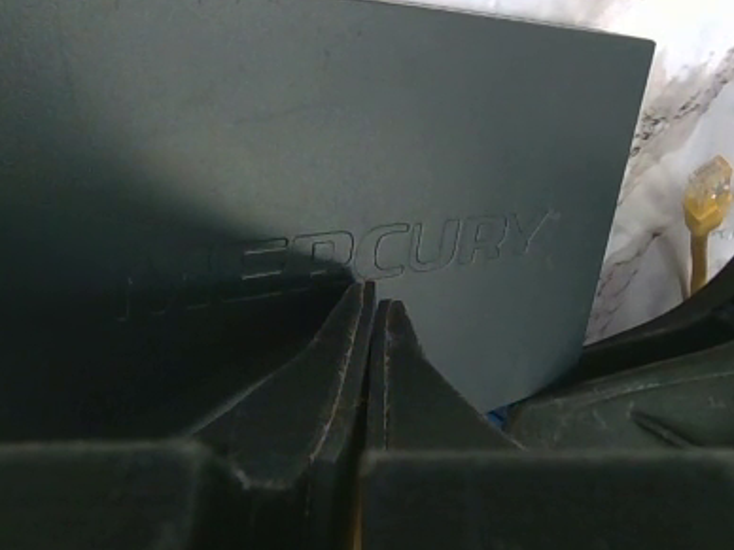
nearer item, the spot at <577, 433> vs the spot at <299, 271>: the spot at <299, 271>
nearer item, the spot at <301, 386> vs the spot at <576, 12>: the spot at <301, 386>
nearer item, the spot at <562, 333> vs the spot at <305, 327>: the spot at <305, 327>
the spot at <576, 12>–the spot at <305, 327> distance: 11.8cm
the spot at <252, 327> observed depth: 14.0cm
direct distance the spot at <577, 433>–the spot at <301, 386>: 12.9cm
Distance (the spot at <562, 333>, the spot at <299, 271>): 9.3cm
